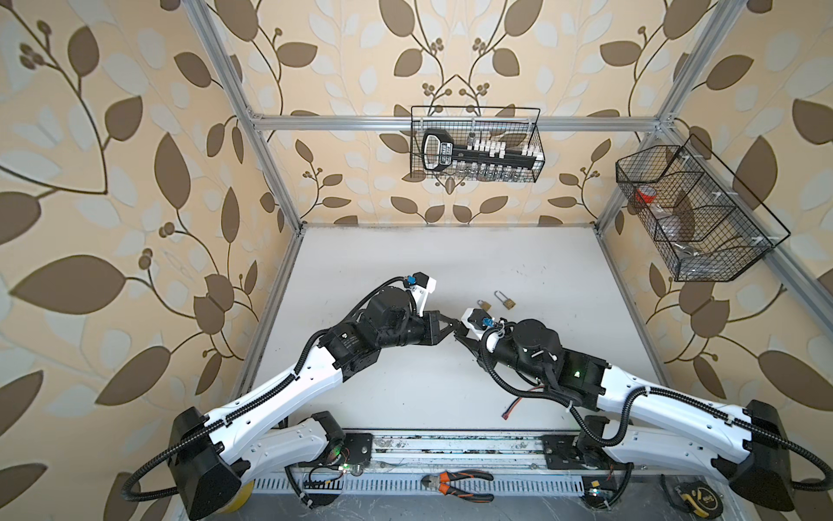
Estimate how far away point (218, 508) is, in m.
0.437
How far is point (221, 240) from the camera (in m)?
0.850
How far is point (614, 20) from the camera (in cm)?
76.0
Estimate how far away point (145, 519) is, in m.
0.617
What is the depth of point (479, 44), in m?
0.799
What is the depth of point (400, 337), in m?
0.598
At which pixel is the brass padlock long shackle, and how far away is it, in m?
(509, 303), 1.006 m
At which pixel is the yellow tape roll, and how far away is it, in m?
(246, 491), 0.704 m
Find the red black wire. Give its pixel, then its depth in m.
(504, 416), 0.805 m
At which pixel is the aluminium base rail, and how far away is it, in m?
(511, 462), 0.739 m
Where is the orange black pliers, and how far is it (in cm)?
(440, 482), 70.7 cm
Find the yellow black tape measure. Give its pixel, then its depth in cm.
(702, 499), 66.5 cm
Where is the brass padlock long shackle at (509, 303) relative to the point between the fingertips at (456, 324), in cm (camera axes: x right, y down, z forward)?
19.2, -0.3, 30.3
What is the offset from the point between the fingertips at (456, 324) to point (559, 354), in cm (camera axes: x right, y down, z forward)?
16.9, 2.3, -14.4
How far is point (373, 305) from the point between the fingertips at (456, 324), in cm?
23.4
